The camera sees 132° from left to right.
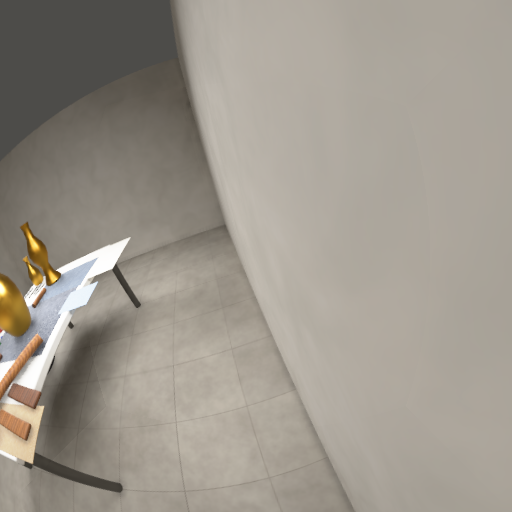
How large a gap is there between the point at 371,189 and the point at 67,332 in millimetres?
3113

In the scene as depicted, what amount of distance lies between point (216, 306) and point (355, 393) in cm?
169.6

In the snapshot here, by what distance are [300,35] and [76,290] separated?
1686 mm

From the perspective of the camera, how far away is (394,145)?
0.300 feet

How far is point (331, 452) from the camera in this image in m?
0.587

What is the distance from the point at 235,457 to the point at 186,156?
128.58 inches

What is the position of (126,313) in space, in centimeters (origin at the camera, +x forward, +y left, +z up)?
(202.0, 137.2, -60.9)

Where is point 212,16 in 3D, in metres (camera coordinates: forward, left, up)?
(0.246, 0.086, 0.473)

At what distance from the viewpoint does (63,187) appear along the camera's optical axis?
93.99 inches

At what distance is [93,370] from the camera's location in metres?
1.398

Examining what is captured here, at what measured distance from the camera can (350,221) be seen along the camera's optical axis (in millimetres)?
164

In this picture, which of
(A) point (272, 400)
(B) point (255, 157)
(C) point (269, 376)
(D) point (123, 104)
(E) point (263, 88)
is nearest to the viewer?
(E) point (263, 88)

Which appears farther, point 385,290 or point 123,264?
point 123,264

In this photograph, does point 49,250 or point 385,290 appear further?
point 49,250

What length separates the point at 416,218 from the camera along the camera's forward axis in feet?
0.315

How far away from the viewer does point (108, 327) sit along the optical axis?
1.872 m

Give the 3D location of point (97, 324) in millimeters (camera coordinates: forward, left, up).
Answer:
(1942, 1759, -760)

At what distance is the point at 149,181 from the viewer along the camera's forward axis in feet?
9.224

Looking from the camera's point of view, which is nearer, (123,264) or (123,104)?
(123,104)

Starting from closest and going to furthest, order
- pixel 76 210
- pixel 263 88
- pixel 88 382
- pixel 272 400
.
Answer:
pixel 263 88 < pixel 272 400 < pixel 88 382 < pixel 76 210

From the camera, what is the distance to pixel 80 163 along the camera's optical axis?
7.675 ft

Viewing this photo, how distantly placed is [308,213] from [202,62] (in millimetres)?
706

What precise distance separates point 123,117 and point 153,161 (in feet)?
2.720
